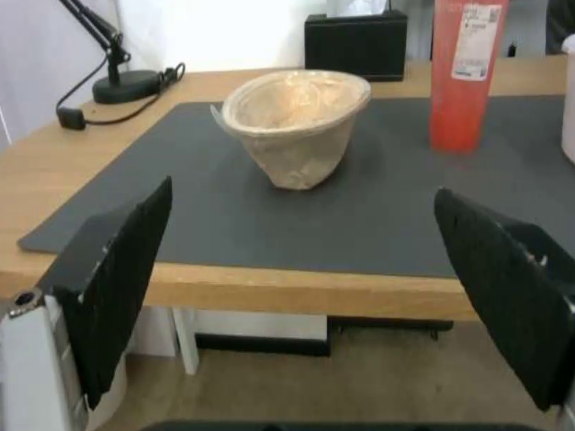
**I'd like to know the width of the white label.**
about 3.8 cm

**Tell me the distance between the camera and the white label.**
about 35.5 cm

